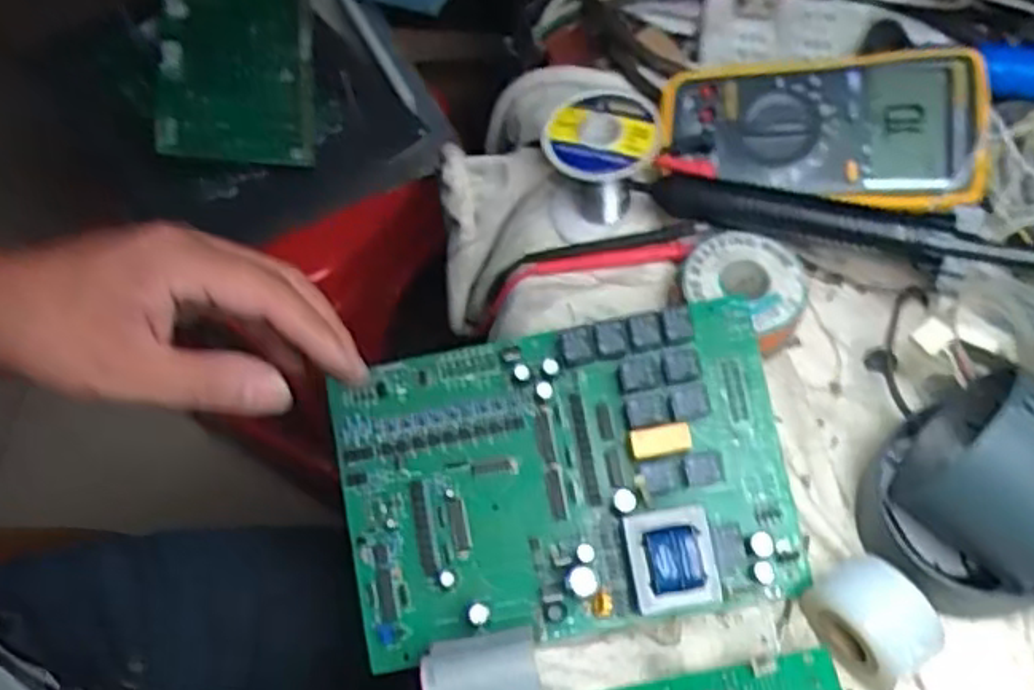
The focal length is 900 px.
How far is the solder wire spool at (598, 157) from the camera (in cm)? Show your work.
Opposite edges: (598, 90), (598, 229)
True size ≈ 8.2 cm
Size in pixels = 229 - 90 = 139 px
Depth = focal length · true size / size in pixels = 900 · 8.2 / 139 = 53.1 cm
